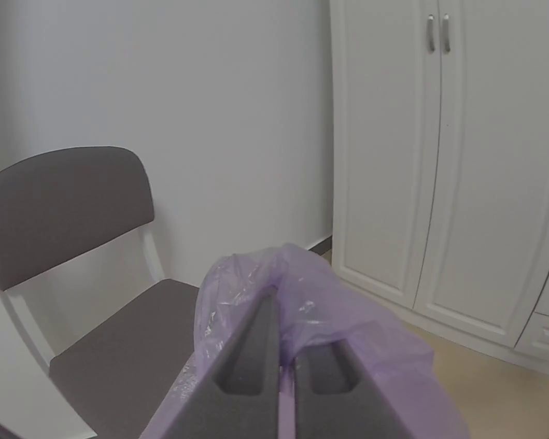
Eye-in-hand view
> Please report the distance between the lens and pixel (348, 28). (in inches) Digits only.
29.5
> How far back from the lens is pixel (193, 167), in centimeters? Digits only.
86.9
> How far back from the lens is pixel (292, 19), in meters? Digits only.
0.921
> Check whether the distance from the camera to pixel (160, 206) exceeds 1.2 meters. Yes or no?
no
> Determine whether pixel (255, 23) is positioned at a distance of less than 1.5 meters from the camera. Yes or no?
yes
